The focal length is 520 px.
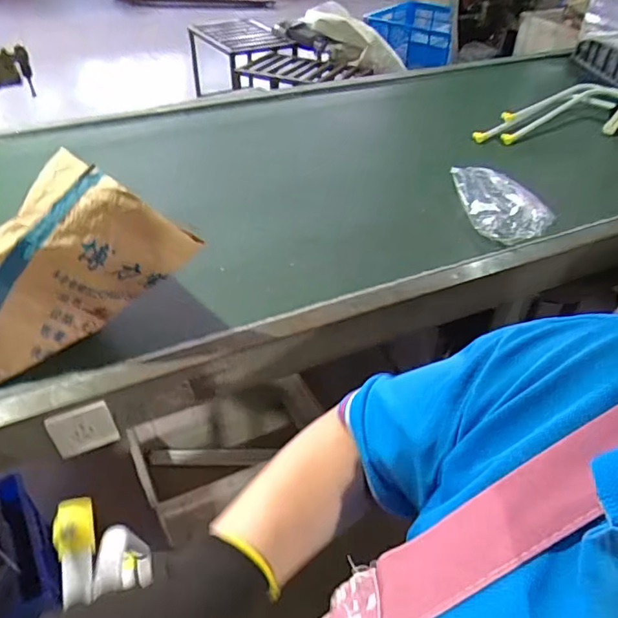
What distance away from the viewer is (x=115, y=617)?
0.287 meters

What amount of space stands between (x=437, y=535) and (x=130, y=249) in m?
0.665

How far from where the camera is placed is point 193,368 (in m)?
0.829

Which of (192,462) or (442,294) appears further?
(192,462)

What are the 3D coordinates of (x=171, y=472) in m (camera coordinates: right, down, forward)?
(-0.448, 0.534, 1.688)

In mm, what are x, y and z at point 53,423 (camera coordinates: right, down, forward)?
(-377, 168, 763)

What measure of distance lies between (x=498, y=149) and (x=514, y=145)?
0.177 ft

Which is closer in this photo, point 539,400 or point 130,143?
point 539,400

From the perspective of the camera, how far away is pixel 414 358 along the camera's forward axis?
5.490 feet

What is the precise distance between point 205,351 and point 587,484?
689mm

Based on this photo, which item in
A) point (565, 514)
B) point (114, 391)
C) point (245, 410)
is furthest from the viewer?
point (245, 410)

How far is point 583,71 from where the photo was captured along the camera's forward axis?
2011 mm

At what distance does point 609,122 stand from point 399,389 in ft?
5.226

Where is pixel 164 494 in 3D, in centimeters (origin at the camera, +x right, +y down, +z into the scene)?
(-45.7, 58.6, 163.9)

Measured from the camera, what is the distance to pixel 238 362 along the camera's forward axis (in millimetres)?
866

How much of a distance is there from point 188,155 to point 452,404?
1515mm

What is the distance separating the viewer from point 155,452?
1.723m

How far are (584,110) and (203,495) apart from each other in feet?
5.220

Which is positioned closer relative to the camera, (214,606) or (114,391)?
(214,606)

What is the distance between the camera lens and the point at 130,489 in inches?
68.81

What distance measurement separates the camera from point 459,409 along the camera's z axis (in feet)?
0.996

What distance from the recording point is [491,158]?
4.955 feet

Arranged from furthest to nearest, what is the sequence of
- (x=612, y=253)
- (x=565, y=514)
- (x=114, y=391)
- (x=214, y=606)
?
(x=612, y=253) → (x=114, y=391) → (x=214, y=606) → (x=565, y=514)
